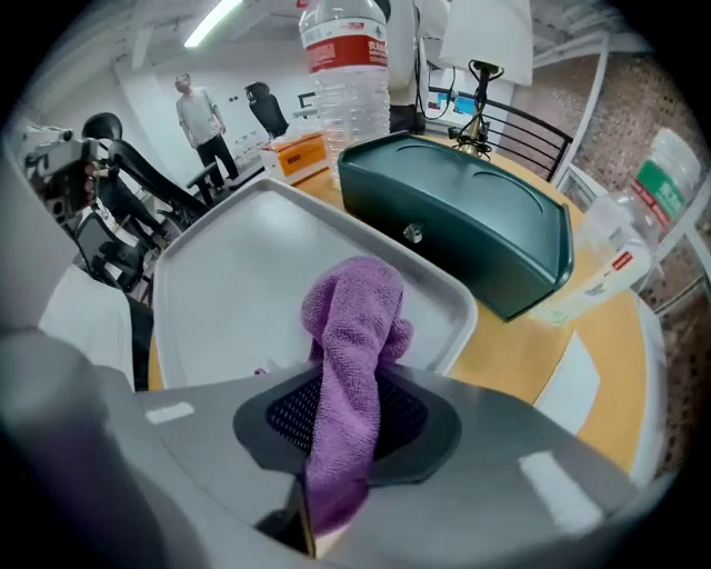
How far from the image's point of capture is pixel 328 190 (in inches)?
10.80

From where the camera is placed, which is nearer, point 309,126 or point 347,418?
point 347,418

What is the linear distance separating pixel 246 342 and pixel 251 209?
0.226 metres

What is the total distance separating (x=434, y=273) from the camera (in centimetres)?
14.0

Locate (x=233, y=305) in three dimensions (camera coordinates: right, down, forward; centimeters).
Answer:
(-13.4, 3.0, 16.4)

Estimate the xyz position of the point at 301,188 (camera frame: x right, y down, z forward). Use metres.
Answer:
(-0.097, -0.171, 0.287)

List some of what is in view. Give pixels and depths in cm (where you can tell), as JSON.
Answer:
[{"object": "small clear bottle", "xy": [622, 251]}, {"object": "dark green box", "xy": [466, 216], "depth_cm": 11.5}, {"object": "cloth", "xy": [356, 322], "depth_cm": 9.3}]

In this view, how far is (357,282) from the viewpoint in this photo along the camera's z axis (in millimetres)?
101

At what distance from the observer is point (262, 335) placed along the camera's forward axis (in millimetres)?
146

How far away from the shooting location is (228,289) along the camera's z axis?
0.577ft

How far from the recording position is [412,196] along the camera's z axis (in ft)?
0.460

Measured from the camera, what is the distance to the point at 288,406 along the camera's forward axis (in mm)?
61

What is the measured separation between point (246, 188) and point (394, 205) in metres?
0.282

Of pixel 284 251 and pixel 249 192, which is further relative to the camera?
pixel 249 192

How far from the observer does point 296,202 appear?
0.243 m

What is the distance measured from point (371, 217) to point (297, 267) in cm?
11.1

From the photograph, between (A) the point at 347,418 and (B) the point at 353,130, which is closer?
(A) the point at 347,418

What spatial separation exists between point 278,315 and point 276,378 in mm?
92
